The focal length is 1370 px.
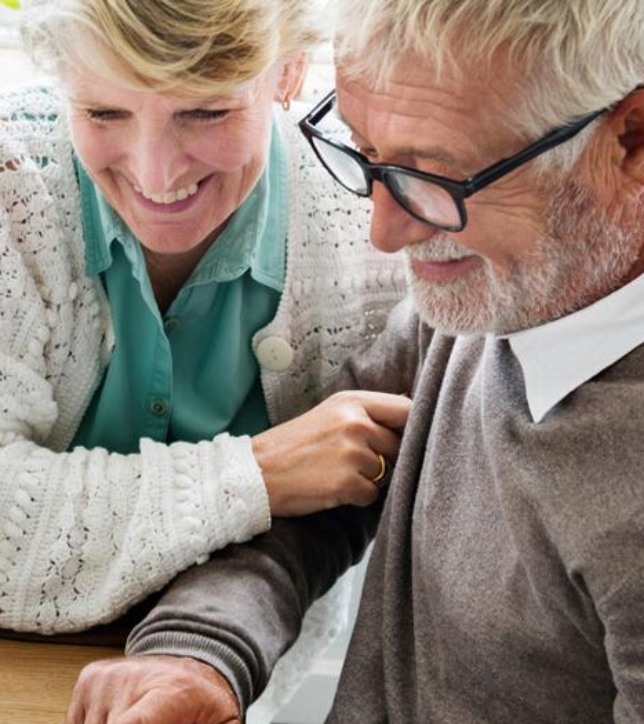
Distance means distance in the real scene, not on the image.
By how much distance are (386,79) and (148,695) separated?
516 millimetres

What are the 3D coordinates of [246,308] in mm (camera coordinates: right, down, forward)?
(-81, -57, 1463)

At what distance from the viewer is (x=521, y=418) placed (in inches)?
44.1

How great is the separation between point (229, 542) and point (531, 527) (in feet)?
1.07

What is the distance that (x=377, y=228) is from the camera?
111 cm

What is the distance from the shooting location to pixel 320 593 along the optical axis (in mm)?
1398

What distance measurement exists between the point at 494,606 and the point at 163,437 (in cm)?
47

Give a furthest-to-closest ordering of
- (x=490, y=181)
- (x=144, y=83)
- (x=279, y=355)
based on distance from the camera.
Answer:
(x=279, y=355)
(x=144, y=83)
(x=490, y=181)

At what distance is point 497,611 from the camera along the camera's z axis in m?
1.13

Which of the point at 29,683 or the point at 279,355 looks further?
the point at 279,355

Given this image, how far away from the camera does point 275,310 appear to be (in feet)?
4.81

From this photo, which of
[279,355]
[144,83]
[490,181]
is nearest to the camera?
[490,181]

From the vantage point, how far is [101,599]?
1.22m

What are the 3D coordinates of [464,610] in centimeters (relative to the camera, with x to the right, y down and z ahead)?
(12, 21, 116)

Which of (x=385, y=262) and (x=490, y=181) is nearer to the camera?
(x=490, y=181)

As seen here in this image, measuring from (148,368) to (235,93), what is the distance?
329mm

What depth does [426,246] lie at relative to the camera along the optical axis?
111 centimetres

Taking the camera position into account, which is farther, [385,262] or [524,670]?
[385,262]

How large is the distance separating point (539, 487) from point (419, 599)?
217 millimetres

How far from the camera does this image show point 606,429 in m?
1.03

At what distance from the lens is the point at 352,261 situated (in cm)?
146

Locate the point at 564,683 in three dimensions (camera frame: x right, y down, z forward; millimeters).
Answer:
(196, 260, 1098)

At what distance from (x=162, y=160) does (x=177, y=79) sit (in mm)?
91
